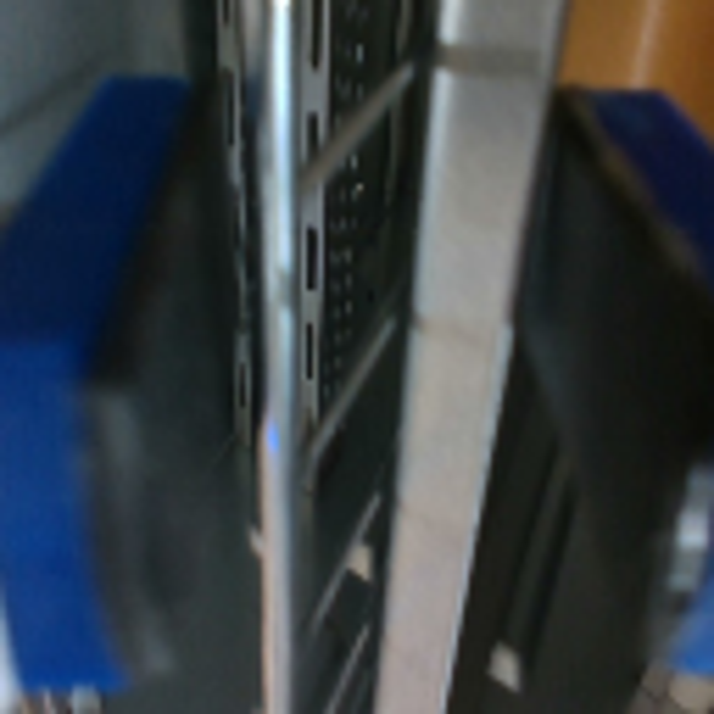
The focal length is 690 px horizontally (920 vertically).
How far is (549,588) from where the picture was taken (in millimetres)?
219

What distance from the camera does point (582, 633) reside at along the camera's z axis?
0.703 feet

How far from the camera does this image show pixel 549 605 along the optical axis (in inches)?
8.49

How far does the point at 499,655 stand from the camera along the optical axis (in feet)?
0.671

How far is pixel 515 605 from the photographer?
0.702ft

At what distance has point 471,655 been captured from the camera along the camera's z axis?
7.74 inches

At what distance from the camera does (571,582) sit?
22.3 centimetres

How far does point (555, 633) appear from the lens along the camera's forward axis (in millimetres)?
212

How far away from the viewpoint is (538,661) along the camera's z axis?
0.206 metres
